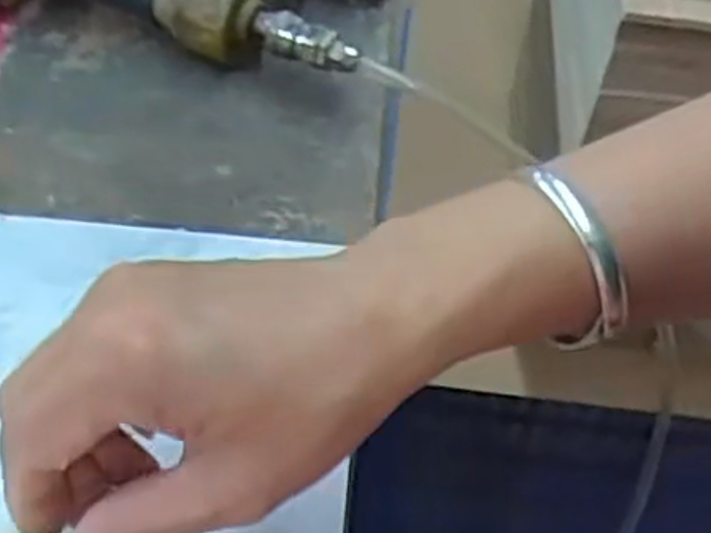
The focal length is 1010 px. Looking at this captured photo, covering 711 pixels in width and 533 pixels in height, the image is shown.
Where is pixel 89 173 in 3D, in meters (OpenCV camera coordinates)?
(-0.130, -0.045, 0.489)

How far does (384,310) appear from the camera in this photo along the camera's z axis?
281mm

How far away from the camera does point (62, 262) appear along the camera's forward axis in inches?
17.21

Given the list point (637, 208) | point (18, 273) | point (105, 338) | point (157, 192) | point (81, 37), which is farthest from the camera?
point (81, 37)

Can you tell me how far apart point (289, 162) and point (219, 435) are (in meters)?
0.24

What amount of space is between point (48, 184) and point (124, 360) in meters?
0.25

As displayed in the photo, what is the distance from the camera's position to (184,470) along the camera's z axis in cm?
28.4

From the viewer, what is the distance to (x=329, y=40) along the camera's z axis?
1.644 feet

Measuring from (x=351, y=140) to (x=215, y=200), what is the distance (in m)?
0.08

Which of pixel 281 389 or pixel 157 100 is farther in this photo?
pixel 157 100

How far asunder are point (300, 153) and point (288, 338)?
24.1 cm

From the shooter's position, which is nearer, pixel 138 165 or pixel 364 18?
pixel 138 165

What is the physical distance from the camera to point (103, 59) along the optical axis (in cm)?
54.5

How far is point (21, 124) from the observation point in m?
0.51

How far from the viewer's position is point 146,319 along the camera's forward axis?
0.26 m

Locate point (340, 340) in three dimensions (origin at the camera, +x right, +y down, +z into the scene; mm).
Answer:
(-4, 20, 276)

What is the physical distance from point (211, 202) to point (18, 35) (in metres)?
0.17

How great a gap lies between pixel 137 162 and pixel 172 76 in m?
0.07

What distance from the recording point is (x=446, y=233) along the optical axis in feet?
1.00

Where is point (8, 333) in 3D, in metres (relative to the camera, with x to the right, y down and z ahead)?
(-0.144, 0.028, 0.416)

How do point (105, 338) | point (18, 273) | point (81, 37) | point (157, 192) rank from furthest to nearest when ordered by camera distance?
point (81, 37), point (157, 192), point (18, 273), point (105, 338)

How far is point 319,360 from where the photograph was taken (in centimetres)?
27.5
